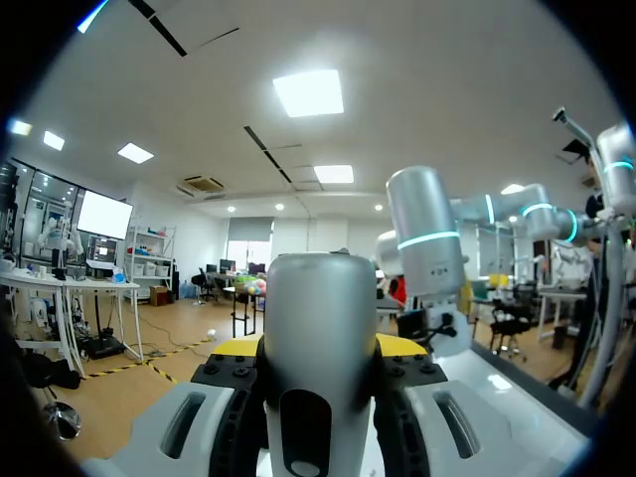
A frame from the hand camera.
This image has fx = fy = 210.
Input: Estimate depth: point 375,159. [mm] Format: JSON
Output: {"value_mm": 2876}
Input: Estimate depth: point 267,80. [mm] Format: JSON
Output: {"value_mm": 1458}
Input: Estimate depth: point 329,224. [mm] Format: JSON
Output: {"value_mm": 5163}
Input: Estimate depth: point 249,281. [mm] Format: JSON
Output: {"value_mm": 2250}
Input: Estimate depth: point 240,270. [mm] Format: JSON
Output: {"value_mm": 5275}
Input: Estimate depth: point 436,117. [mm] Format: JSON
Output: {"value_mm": 1759}
